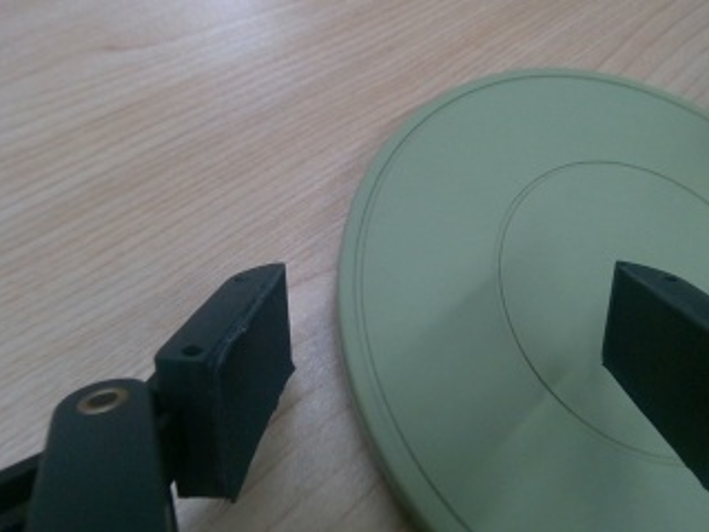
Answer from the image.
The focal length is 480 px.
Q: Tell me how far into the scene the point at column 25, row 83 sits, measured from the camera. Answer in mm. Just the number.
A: 144
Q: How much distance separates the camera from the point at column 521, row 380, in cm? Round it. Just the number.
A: 11
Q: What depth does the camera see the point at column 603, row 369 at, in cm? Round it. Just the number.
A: 10
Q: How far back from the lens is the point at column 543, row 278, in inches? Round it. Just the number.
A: 4
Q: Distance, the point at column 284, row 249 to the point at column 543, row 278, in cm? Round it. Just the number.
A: 7
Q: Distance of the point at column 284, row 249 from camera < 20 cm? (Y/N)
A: Y
